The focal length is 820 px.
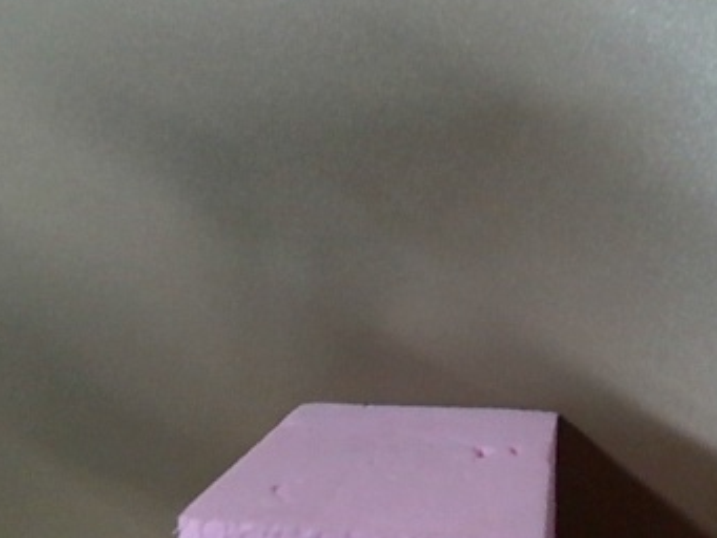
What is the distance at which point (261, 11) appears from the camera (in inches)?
7.11

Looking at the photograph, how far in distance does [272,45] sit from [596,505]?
123 mm

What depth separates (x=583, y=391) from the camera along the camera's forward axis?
172 millimetres

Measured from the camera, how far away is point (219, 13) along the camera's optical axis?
0.601 ft

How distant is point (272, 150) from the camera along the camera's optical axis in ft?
0.605

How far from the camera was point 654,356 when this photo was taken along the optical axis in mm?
166

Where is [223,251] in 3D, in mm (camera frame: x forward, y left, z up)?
(192, 31, 4)

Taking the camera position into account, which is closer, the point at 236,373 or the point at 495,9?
the point at 495,9

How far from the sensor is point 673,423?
0.167 m

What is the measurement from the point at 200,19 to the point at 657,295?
0.116 m

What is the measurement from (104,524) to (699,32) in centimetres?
18.4

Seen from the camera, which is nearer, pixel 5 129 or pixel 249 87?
pixel 249 87

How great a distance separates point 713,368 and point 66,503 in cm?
16.5

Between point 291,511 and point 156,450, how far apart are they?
0.087 m

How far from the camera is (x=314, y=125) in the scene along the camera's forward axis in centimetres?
18.1

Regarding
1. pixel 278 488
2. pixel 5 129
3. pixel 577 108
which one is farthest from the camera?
pixel 5 129

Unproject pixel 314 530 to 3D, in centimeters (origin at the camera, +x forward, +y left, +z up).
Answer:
(12.2, 0.7, -3.9)

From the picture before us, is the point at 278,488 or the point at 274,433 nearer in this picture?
the point at 278,488

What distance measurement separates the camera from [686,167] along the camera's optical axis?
0.159m

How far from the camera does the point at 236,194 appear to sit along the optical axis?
0.619 ft

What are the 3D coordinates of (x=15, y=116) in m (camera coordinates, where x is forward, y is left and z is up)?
(0.203, 0.083, 0.037)

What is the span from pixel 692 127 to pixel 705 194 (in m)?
0.014

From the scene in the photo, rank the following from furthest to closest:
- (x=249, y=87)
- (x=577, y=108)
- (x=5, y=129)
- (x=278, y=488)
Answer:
(x=5, y=129) → (x=249, y=87) → (x=577, y=108) → (x=278, y=488)
